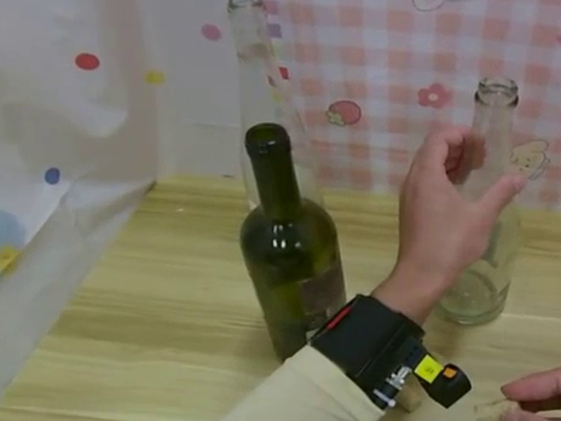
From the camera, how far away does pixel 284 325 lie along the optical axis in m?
0.53

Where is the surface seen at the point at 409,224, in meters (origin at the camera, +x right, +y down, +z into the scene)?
(0.094, 0.012, 0.443)

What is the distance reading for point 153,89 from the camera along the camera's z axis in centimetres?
72.9

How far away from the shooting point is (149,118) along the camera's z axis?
74.7cm

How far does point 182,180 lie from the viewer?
33.00 inches

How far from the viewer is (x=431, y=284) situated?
0.42 meters

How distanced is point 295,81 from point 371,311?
0.34m

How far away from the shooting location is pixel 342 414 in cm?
39.9

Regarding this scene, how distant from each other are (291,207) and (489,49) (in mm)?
285

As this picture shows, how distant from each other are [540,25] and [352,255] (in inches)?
14.07

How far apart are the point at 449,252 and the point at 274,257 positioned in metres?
0.14

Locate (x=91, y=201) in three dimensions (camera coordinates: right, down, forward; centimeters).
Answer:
(-19.3, -1.0, 72.6)

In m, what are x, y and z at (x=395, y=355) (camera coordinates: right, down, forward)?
(0.077, 0.112, 0.414)

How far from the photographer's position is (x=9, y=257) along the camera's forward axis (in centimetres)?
62.7

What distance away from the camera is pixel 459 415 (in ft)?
1.73

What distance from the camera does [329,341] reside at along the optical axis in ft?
1.38
